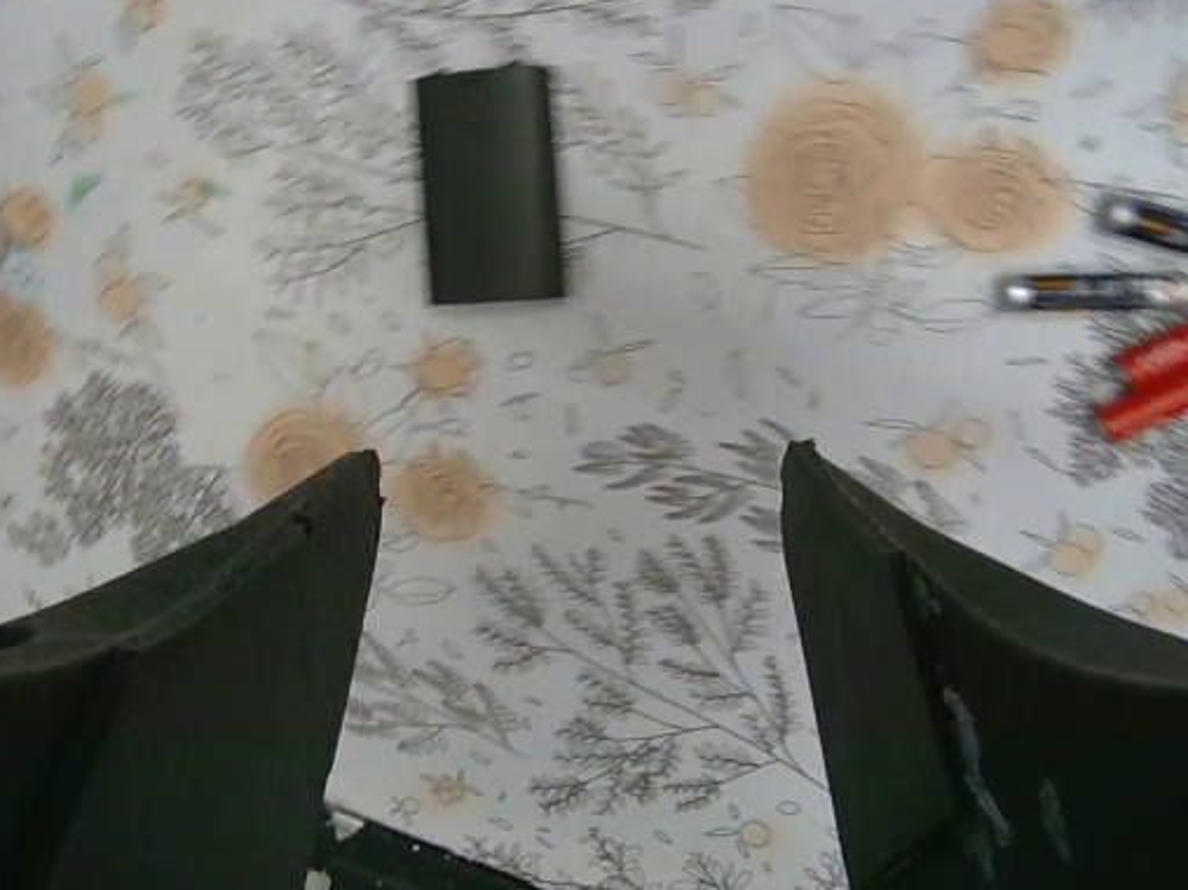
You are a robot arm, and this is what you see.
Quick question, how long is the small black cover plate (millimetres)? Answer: Roughly 61 mm
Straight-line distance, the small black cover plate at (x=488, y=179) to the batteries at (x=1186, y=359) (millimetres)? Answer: Roughly 182 mm
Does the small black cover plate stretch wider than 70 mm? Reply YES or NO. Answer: NO
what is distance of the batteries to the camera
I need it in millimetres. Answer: Roughly 225 mm
